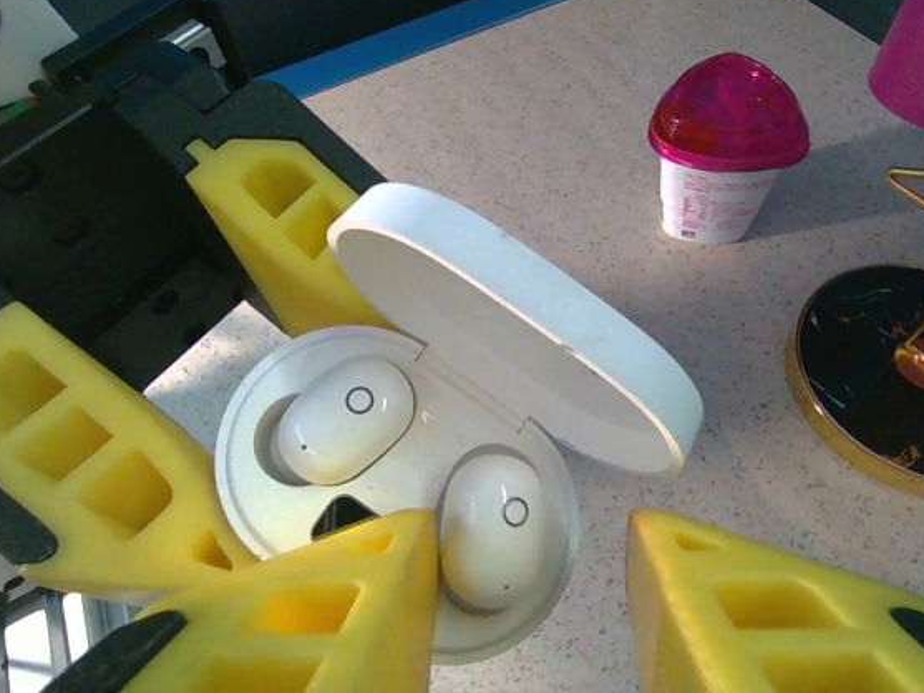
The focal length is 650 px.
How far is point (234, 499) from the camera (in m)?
0.094
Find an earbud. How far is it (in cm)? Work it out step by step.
Location: (350, 415)
Edge pixels: (287, 472), (400, 371)
Size in the image = sqrt((400 - 287)**2 + (472 - 371)**2) = 152 px
Physical size ~ 2.1 cm
Depth = focal length * physical size / size in the image = 650 * 2.1 / 152 = 9.0 cm
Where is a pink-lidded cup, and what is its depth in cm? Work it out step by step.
Location: (727, 128)
Edge pixels: (662, 217), (774, 75)
Size in the image = sqrt((774 - 662)**2 + (217 - 75)**2) = 181 px
Physical size ~ 11.7 cm
Depth = focal length * physical size / size in the image = 650 * 11.7 / 181 = 42.0 cm
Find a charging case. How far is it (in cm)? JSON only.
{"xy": [513, 357], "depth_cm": 9.4}
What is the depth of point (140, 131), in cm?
11.3
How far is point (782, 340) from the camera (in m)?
0.432
